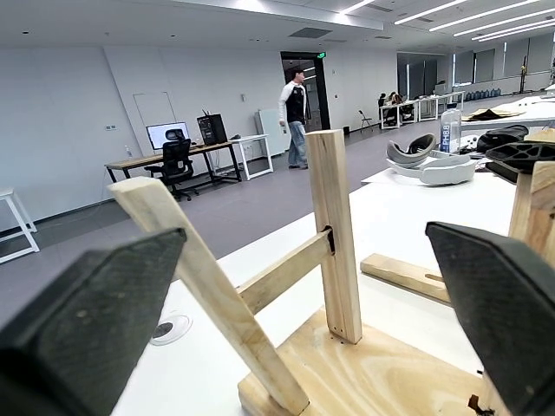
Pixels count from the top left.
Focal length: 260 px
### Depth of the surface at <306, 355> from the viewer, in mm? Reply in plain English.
The surface at <306, 355> sits 252 mm from the camera.

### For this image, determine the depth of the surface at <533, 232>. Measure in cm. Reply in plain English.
The estimated depth of the surface at <533, 232> from the camera is 13.5 cm.

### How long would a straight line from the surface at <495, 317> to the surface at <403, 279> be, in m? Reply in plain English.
In the real scene, the surface at <495, 317> and the surface at <403, 279> are separated by 0.315 m, point to point.

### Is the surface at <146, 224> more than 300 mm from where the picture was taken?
No

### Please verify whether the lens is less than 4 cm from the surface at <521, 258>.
No

